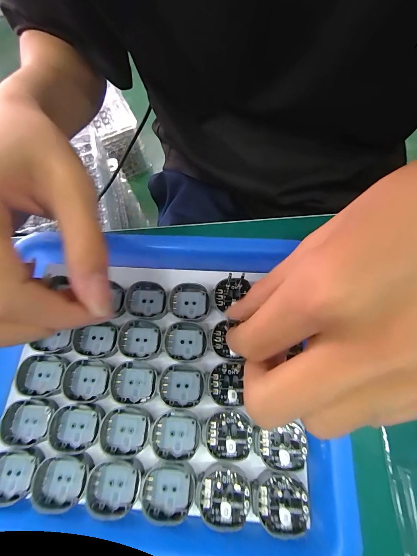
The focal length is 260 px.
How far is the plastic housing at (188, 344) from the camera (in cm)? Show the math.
Endpoints: (164, 341), (207, 341)
Actual size ≈ 2.8 cm
Size in the image = 207 − 164 = 43 px
Distance from the camera = focal length × actual size / size in the image = 260 × 2.8 / 43 = 16.9 cm
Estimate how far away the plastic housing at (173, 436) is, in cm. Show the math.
Endpoints: (151, 436), (200, 436)
Actual size ≈ 2.8 cm
Size in the image = 200 − 151 = 49 px
Distance from the camera = focal length × actual size / size in the image = 260 × 2.8 / 49 = 14.9 cm
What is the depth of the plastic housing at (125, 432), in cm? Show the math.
Endpoints: (100, 431), (148, 431)
Actual size ≈ 2.8 cm
Size in the image = 148 − 100 = 48 px
Distance from the camera = focal length × actual size / size in the image = 260 × 2.8 / 48 = 15.2 cm
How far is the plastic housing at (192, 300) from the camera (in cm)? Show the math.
Endpoints: (169, 303), (210, 303)
Actual size ≈ 2.8 cm
Size in the image = 210 − 169 = 41 px
Distance from the camera = focal length × actual size / size in the image = 260 × 2.8 / 41 = 17.8 cm
